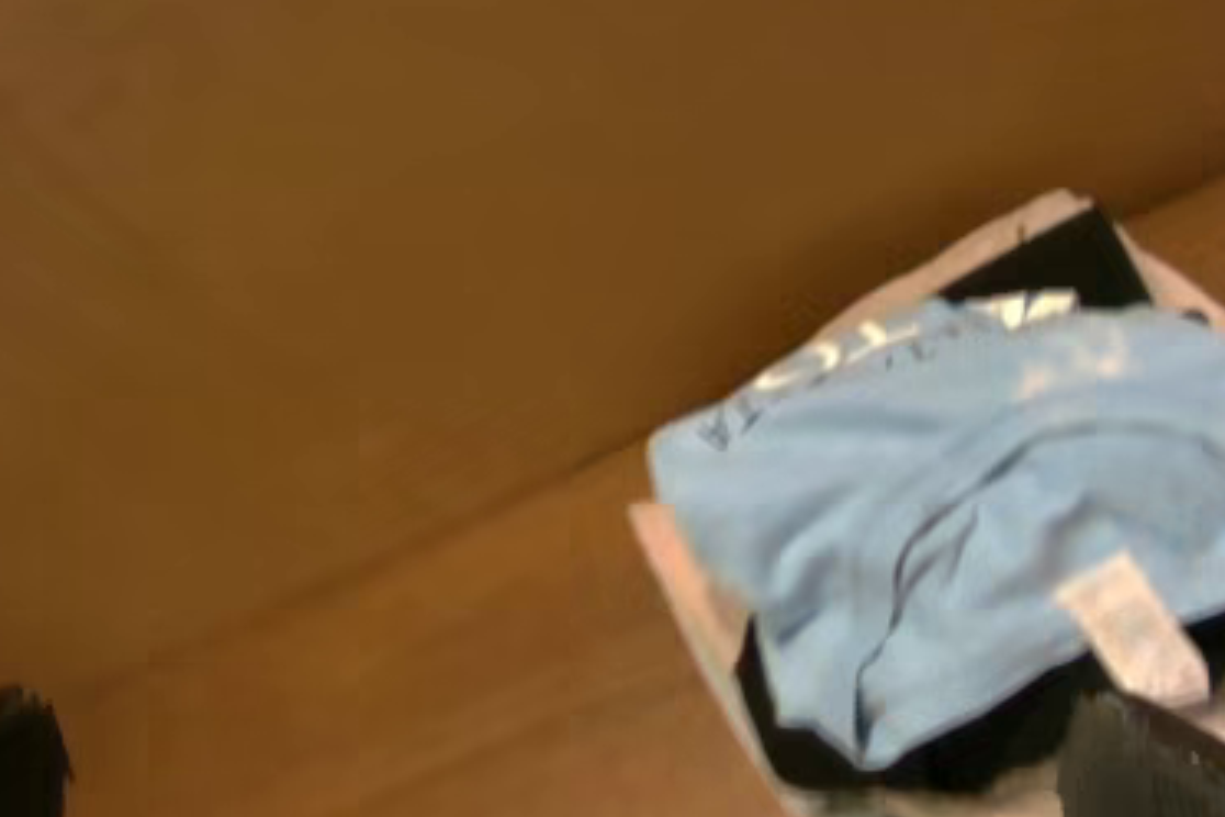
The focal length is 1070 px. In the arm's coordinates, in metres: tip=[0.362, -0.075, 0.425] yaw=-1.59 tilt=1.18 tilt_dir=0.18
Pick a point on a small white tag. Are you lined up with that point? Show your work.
Small white tag: at (1144, 650)
Spot straight below the gripper: below the image
Offset right in the image ≈ 0.073 m
Offset up in the image ≈ 0.127 m
Image right, in the arm's axes = (cos(yaw), sin(yaw)) = (cos(-1.59), sin(-1.59)) = (-0.019, -1.000)
Image up, in the arm's axes = (-sin(yaw), cos(yaw)) = (1.000, -0.019)
Move = offset right × image right + offset up × image up = 0.073 × (-0.019, -1.000) + 0.127 × (1.000, -0.019) = (0.126, -0.075) m
Goal = tip + move = (0.362, -0.075) + (0.126, -0.075) = (0.488, -0.150) m
Distance to move = √(0.126² + (-0.075)²) = 0.147 m
Lined up (within 0.02 m)? 0.147 ≥ 0.02, so no
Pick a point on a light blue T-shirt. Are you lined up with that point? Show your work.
Light blue T-shirt: at (959, 452)
Spot straight below the gripper: below the image
Offset right in the image ≈ 0.032 m
Offset up in the image ≈ 0.192 m
Image right, in the arm's axes = (cos(yaw), sin(yaw)) = (cos(-1.59), sin(-1.59)) = (-0.019, -1.000)
Image up, in the arm's axes = (-sin(yaw), cos(yaw)) = (1.000, -0.019)
Move = offset right × image right + offset up × image up = 0.032 × (-0.019, -1.000) + 0.192 × (1.000, -0.019) = (0.191, -0.036) m
Goal = tip + move = (0.362, -0.075) + (0.191, -0.036) = (0.553, -0.111) m
Distance to move = √(0.191² + (-0.036)²) = 0.194 m
Lined up (within 0.02 m)? 0.194 ≥ 0.02, so no
